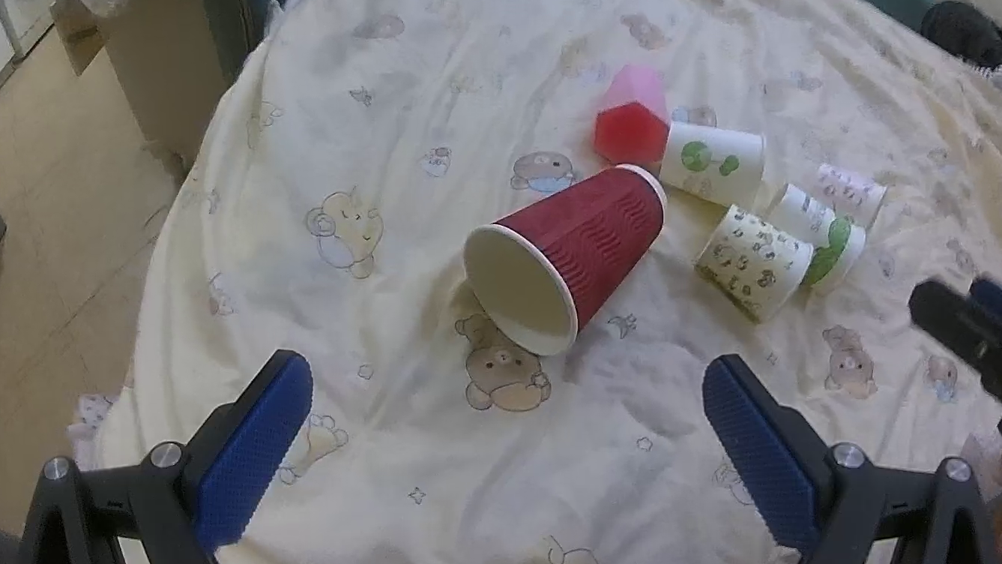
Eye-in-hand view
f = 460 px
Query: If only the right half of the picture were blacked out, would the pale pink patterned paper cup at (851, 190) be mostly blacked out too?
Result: yes
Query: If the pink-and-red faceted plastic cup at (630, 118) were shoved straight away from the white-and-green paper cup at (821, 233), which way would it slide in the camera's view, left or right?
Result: left
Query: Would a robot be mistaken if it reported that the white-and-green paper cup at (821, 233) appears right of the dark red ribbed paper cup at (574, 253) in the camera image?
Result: no
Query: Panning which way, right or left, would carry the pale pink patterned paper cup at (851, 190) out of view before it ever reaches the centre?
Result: left
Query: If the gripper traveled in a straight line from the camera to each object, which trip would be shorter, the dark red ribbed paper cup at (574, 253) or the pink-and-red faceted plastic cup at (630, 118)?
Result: the dark red ribbed paper cup
